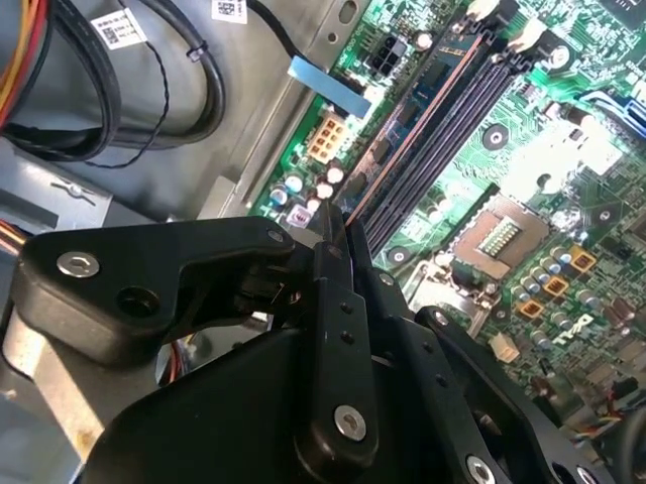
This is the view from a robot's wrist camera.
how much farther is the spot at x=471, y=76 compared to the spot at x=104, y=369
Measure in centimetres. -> 10.0
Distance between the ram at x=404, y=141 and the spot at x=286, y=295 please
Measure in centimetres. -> 9.4
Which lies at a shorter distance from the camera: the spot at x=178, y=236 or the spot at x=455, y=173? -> spot at x=178, y=236
